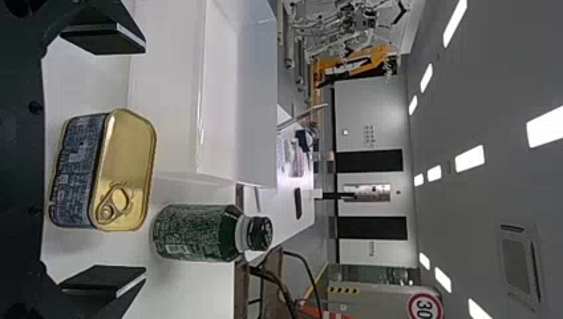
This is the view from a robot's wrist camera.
If someone blew on the tin at pixel <104, 161> from the side facing the middle of the photo, which way would it drift in the image, right or left?
left

If the image centre were the origin and the x-axis pointed right, would the tin at pixel <104, 161>'s x value be negative or positive?
negative

